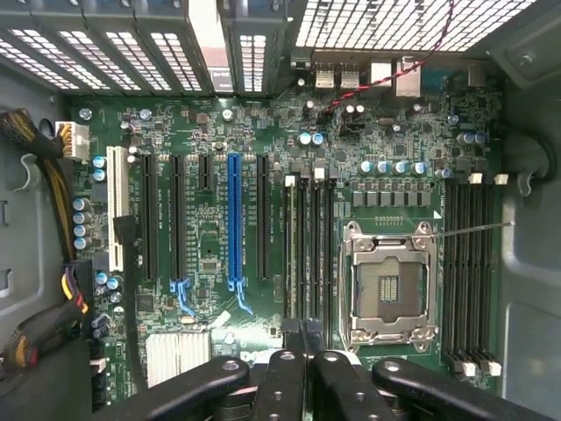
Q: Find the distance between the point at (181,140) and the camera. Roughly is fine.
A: 25 cm
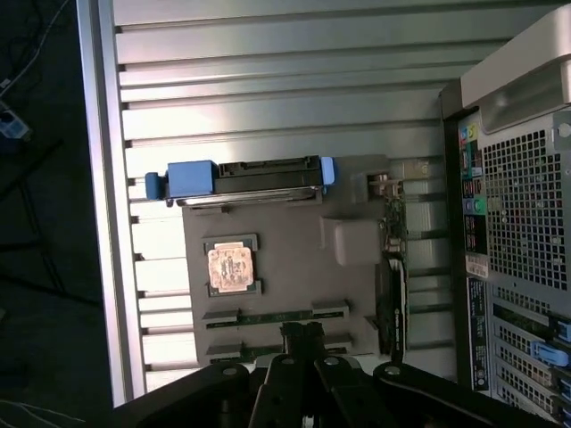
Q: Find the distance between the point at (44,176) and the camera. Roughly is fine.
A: 116 cm
